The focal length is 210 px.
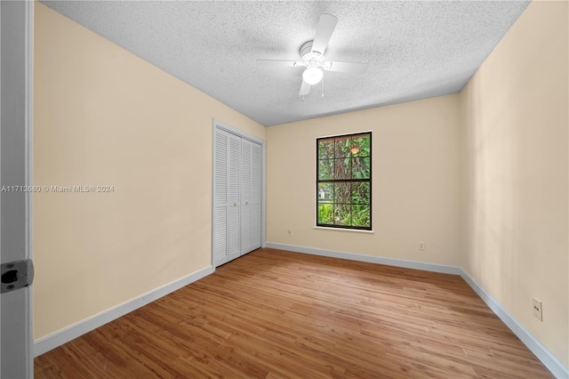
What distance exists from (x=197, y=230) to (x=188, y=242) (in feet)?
0.62

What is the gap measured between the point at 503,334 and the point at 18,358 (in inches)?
114

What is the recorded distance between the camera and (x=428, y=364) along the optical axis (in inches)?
57.2

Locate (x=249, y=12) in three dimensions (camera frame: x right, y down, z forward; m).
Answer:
(-0.27, -1.37, 1.62)

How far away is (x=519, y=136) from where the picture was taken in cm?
171

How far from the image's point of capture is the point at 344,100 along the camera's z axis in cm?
320

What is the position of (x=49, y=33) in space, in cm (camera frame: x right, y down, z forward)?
(-178, -118, 158)

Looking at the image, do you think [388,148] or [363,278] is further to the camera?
[388,148]

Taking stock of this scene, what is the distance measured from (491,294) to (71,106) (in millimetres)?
4248

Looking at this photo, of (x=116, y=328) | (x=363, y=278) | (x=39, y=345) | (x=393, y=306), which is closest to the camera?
(x=39, y=345)

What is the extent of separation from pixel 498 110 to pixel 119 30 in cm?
355

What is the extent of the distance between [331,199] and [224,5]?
3.10 m

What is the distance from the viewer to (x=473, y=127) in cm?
252

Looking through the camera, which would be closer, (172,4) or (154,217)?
(172,4)

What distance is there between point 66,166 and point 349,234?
3619 mm

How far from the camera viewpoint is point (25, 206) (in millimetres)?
595

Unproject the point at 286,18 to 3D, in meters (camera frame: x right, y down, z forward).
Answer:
(0.02, -1.36, 1.66)

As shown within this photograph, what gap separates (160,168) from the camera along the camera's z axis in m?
2.37

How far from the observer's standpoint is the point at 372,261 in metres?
3.44

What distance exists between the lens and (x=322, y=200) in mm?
3959

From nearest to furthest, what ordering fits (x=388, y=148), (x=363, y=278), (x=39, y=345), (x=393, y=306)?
(x=39, y=345) → (x=393, y=306) → (x=363, y=278) → (x=388, y=148)

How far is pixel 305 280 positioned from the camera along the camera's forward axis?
9.07 feet

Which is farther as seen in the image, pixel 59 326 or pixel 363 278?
pixel 363 278
